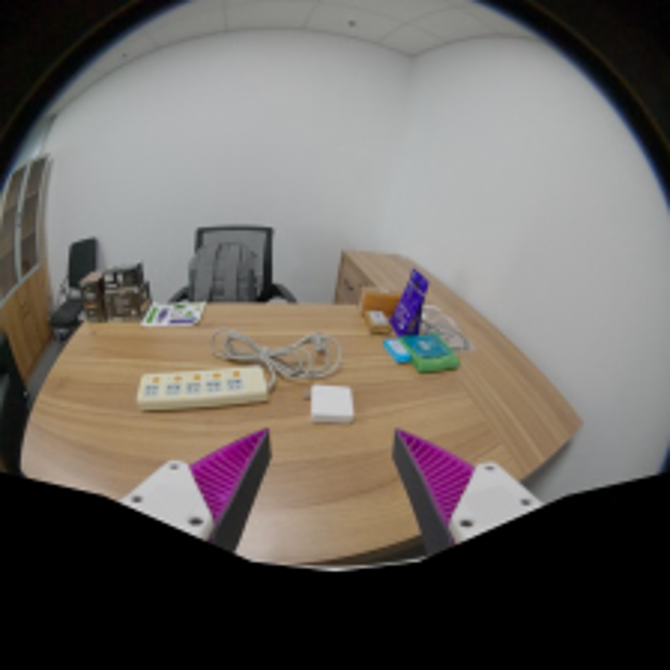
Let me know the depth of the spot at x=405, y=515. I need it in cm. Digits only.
32.0
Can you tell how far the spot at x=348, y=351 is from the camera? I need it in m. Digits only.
0.673
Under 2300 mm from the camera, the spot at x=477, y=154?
Yes.
